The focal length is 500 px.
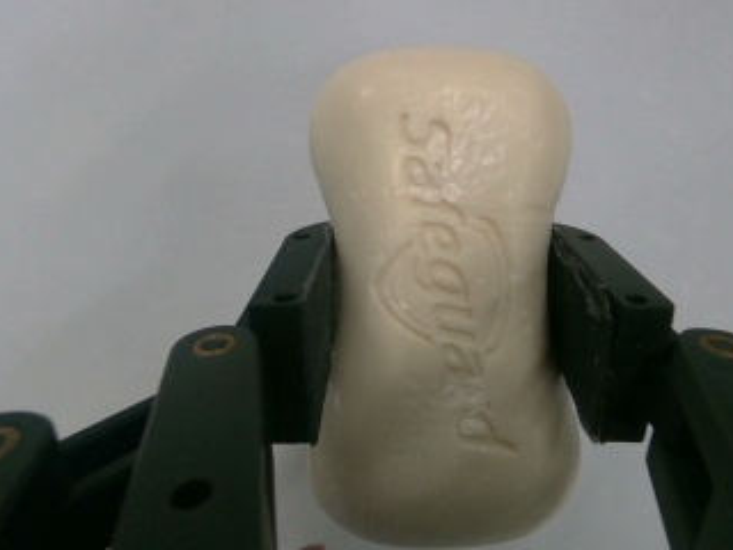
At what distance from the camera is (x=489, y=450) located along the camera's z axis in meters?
0.090

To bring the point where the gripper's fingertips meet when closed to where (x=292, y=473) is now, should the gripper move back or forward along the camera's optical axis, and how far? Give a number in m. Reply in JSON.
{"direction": "forward", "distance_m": 0.036}

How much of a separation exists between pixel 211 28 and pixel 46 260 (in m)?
0.087

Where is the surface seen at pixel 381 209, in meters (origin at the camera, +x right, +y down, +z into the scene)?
(0.003, -0.012, 0.092)

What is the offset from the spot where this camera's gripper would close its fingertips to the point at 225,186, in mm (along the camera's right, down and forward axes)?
(-57, -22, 49)

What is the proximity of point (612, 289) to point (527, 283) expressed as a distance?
1.8cm

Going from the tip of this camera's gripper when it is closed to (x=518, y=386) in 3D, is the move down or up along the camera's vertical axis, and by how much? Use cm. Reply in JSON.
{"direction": "down", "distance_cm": 2.5}

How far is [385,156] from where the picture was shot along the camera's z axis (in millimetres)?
92

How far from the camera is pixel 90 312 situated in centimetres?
14.8

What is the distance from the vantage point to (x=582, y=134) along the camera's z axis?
0.166m

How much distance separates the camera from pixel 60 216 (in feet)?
0.500

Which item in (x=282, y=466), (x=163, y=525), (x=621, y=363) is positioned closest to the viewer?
(x=163, y=525)

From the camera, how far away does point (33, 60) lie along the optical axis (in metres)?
0.160

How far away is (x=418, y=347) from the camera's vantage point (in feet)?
0.297

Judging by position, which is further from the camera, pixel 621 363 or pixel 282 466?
pixel 282 466

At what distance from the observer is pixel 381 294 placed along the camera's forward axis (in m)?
0.092

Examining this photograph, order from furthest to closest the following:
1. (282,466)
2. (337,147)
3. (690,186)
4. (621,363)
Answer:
1. (690,186)
2. (282,466)
3. (337,147)
4. (621,363)

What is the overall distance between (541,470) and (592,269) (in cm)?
3.9

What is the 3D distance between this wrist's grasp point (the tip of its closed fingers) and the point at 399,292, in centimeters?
1.9

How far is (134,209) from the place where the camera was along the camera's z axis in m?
0.154

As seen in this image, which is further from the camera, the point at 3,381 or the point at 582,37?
the point at 582,37

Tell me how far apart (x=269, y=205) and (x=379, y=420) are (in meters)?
0.087

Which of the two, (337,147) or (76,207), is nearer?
(337,147)

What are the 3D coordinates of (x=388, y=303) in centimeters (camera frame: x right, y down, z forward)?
(0.4, 0.5, 9.2)

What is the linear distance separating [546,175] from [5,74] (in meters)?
0.162

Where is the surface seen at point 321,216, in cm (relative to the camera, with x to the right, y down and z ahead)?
(-1.3, -1.8, 15.6)
